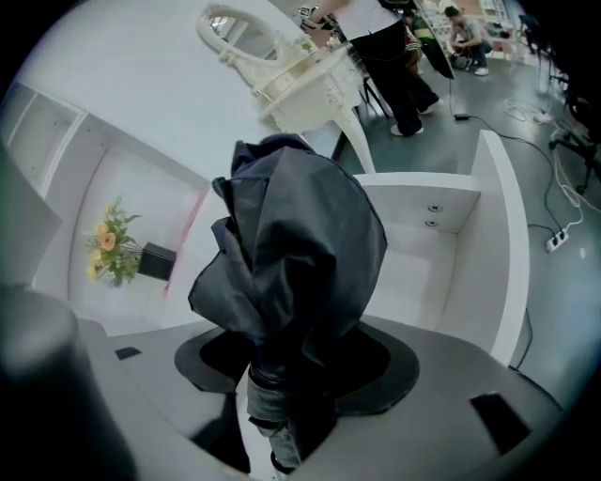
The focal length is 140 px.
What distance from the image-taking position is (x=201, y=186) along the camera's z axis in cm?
46.7

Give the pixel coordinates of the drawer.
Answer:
[426, 272]

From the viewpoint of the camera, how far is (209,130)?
19.72 inches

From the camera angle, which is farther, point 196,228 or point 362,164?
point 362,164

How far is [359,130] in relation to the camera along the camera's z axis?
0.554 metres

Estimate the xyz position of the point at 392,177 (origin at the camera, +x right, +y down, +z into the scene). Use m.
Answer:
(0.084, -0.058, 0.109)

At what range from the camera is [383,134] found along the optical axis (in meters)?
0.998

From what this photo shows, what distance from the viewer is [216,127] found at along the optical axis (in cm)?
51.7

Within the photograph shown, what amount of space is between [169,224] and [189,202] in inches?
4.91

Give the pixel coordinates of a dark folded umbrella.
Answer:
(300, 244)

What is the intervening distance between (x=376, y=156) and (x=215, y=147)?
44.02 inches

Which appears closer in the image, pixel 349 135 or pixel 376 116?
pixel 349 135

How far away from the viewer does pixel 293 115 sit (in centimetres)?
59.8

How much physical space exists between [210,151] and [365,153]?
0.767m

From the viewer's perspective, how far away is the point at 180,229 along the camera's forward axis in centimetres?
50.5

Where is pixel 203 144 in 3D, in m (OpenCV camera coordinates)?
(-0.439, -0.441, 0.500)

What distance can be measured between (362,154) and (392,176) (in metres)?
0.708

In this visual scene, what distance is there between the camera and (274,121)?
2.328 ft
